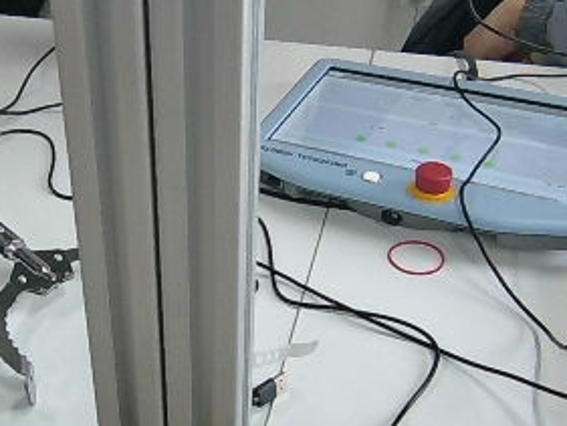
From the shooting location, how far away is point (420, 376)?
654mm

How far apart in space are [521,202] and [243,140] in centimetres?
50.8

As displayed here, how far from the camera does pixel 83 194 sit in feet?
1.051

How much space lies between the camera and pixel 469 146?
838 millimetres

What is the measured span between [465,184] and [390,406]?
0.228 meters

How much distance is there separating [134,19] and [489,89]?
68.4 centimetres

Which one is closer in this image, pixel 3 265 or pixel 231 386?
pixel 231 386

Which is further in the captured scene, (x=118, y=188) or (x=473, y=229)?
(x=473, y=229)

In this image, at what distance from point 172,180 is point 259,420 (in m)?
0.337

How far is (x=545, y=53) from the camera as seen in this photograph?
1.059 metres

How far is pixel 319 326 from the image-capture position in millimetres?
692

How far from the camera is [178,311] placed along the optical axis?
0.343 metres

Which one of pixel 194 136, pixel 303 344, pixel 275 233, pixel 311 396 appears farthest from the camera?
pixel 275 233

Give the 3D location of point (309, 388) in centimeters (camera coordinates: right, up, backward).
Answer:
(1.8, -12.0, -64.0)

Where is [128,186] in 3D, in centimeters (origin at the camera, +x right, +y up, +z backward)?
(-5.3, 0.9, -31.4)

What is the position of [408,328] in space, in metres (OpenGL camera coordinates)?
(0.090, -0.084, -0.693)

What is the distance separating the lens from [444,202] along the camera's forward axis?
76.4cm

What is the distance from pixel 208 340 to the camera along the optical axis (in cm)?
35.3

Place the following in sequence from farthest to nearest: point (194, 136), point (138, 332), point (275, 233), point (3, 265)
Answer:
point (275, 233) > point (3, 265) > point (138, 332) > point (194, 136)

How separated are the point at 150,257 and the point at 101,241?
18 mm

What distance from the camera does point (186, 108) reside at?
0.963ft

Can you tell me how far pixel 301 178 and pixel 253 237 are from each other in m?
0.461

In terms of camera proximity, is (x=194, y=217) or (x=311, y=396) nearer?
(x=194, y=217)
